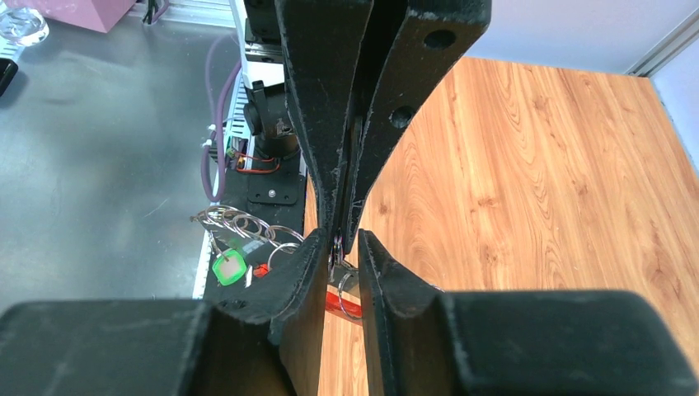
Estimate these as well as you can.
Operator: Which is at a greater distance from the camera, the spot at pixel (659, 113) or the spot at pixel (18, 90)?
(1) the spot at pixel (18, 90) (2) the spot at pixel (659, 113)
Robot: 2
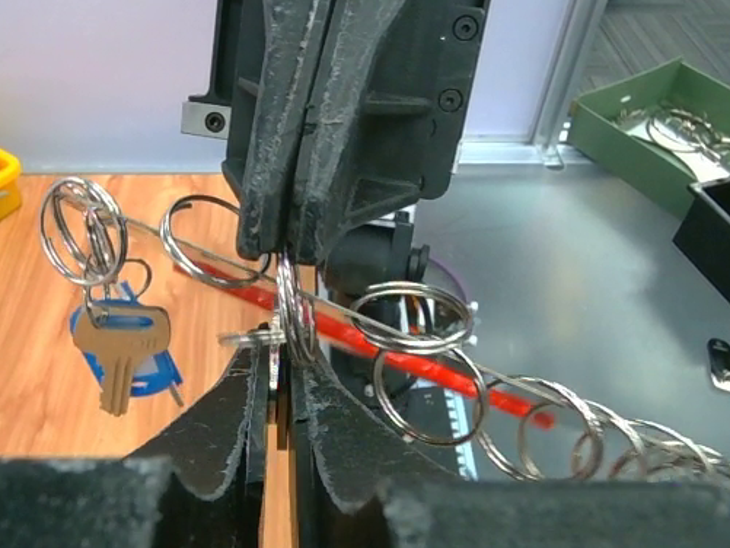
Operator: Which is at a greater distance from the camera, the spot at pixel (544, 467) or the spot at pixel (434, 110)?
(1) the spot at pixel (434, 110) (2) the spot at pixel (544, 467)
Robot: 2
